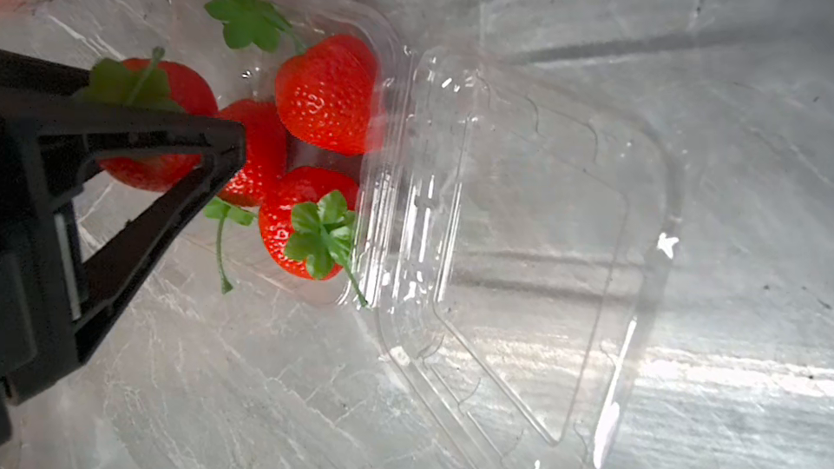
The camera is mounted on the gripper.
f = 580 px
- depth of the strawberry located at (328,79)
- The camera is 19.6 cm from the strawberry located at (328,79).
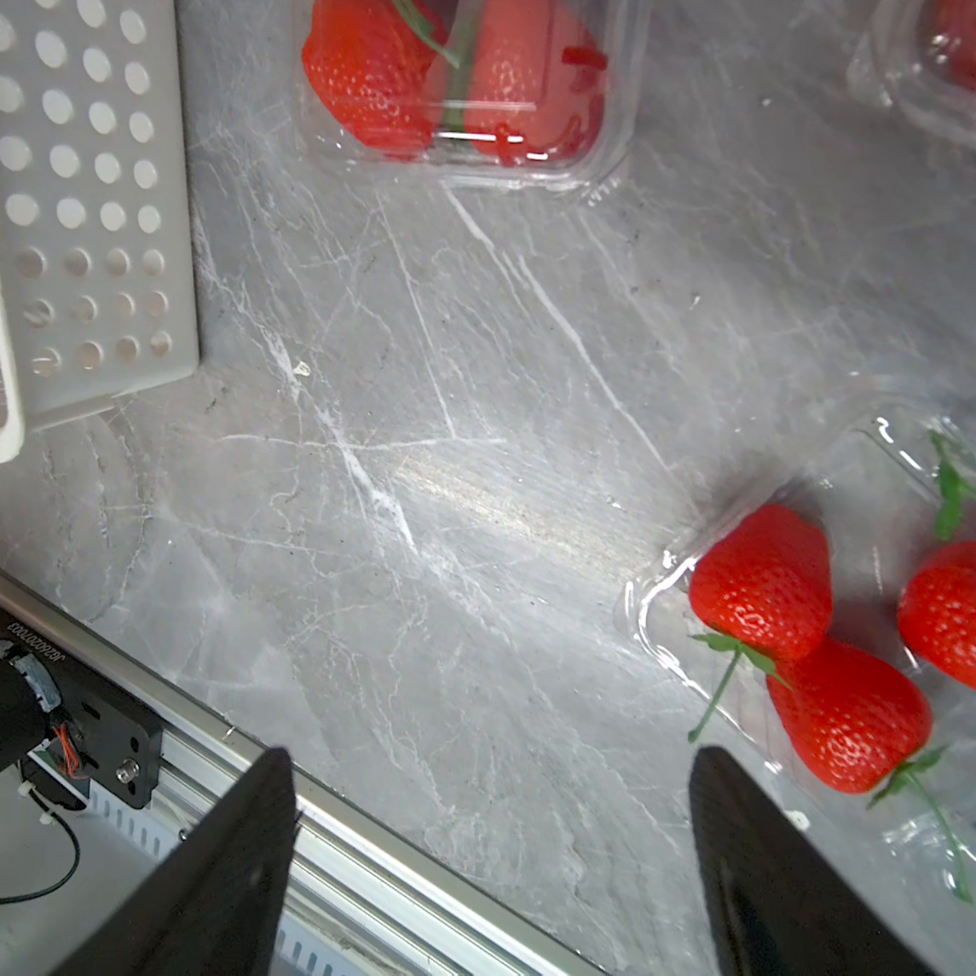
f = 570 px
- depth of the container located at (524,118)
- The camera is 14.7 cm from the container located at (524,118).
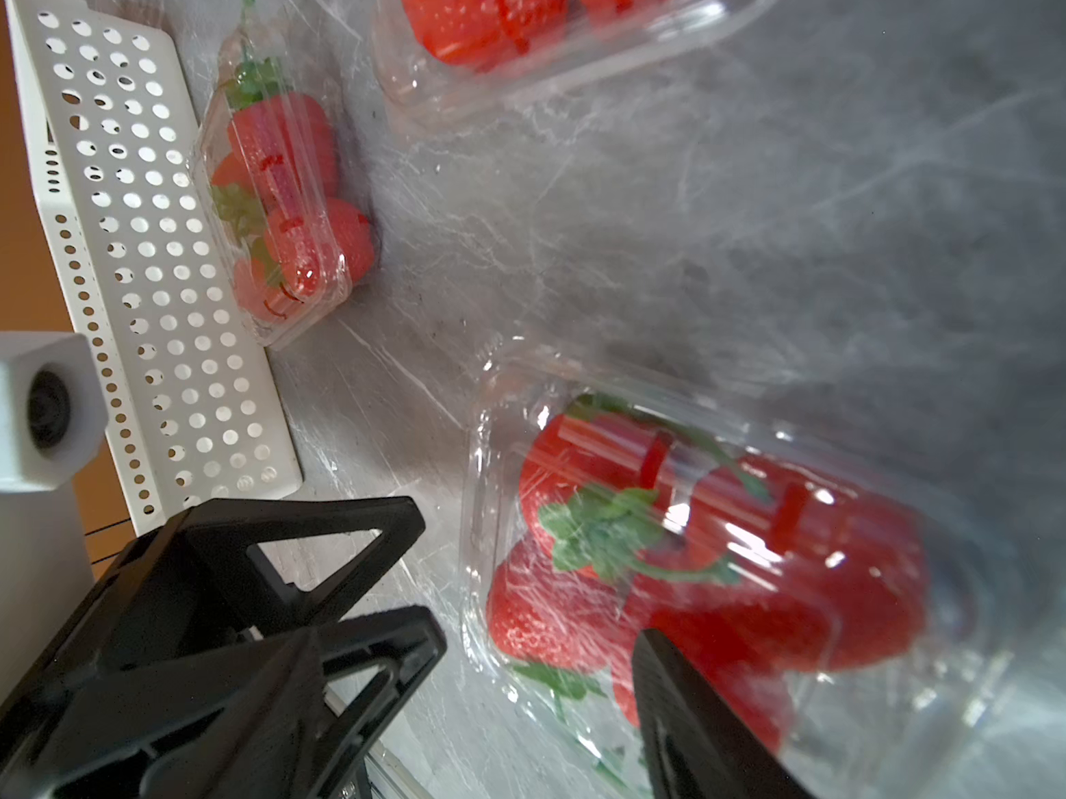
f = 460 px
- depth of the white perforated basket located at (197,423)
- The camera is 28.4 cm from the white perforated basket located at (197,423).
